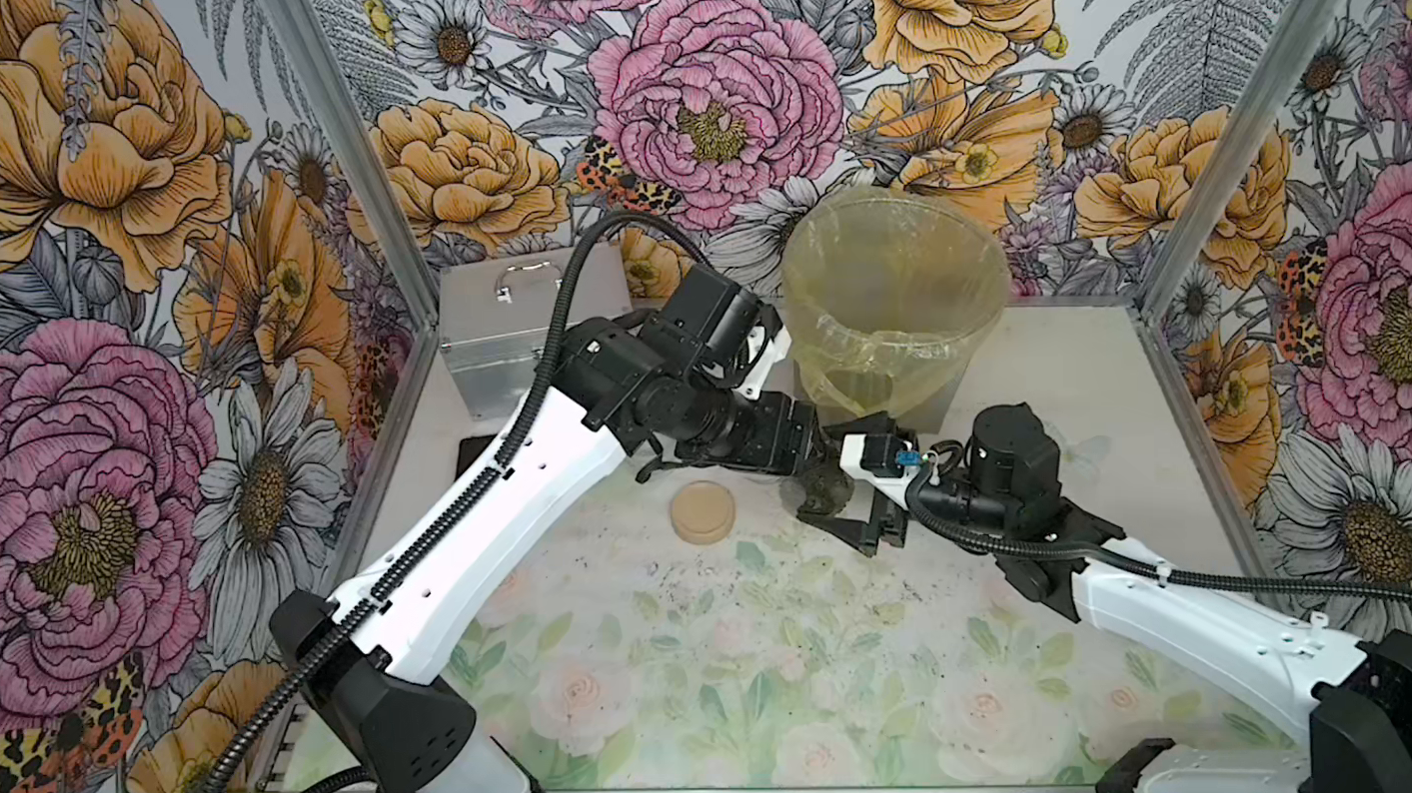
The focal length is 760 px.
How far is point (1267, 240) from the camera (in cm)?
100.3
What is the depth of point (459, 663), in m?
0.86
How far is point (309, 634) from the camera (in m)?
0.42
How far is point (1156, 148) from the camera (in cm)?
106.3
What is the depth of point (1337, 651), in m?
0.46
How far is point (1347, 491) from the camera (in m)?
0.87
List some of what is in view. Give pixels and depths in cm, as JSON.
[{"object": "loose beige lid", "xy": [702, 511], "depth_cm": 99.6}, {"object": "foil sealed tea jar", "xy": [823, 495], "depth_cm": 75.5}, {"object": "yellow bin liner bag", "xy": [892, 290], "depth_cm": 102.3}]
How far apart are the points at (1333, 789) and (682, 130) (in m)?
0.94
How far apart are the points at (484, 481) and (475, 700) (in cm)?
51.7
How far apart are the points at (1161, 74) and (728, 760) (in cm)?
98.8
